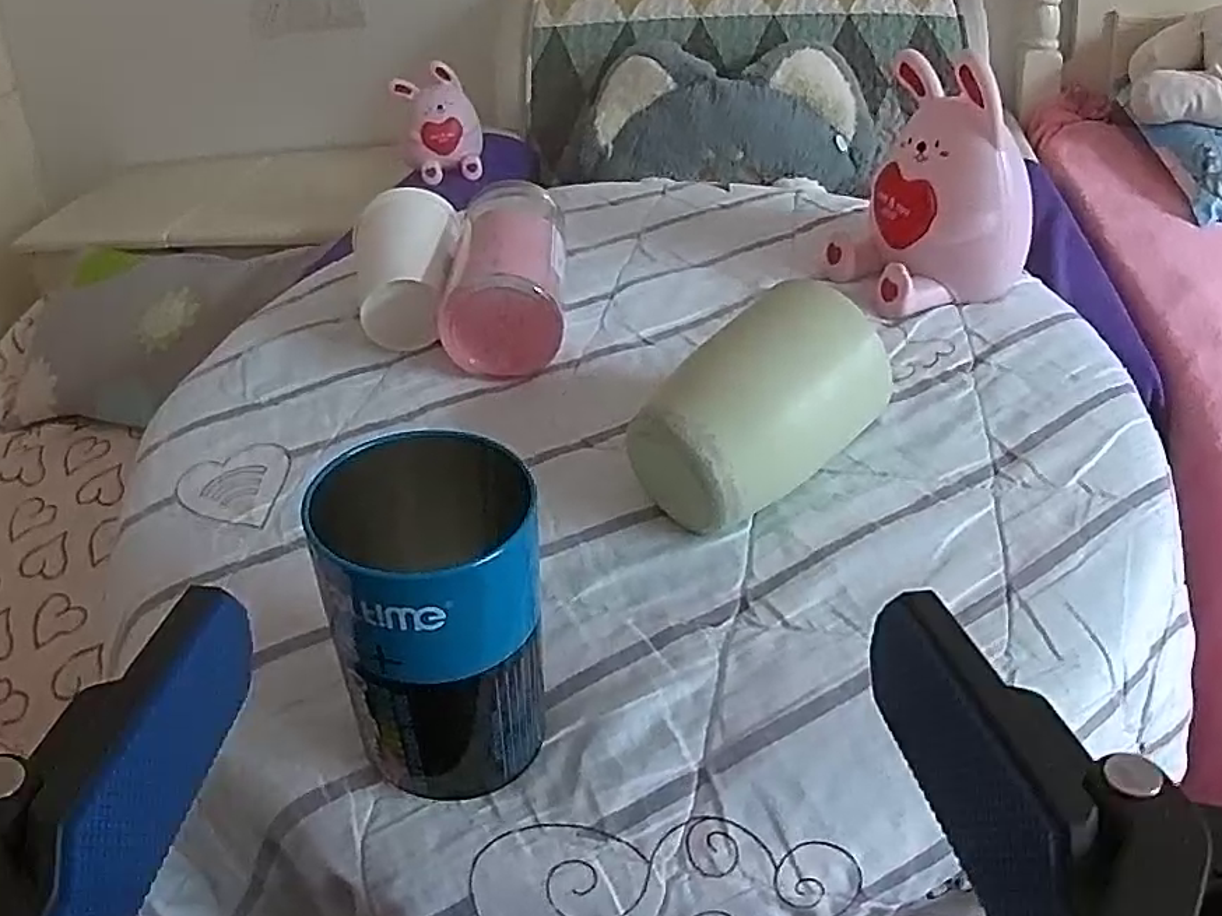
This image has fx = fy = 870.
Question: Taking the green cup @ (762,420) as the starting point, is the upright blue tin @ (434,616) up or down in the frame?
Answer: Down.

Question: Would a robot that picked up the upright blue tin @ (434,616) and carried it to the green cup @ (762,420) need to move it farther from the camera or closer to the camera?
Answer: Farther.

Question: left or right: which way does the green cup @ (762,420) go to reach the upright blue tin @ (434,616)?
Answer: Left.

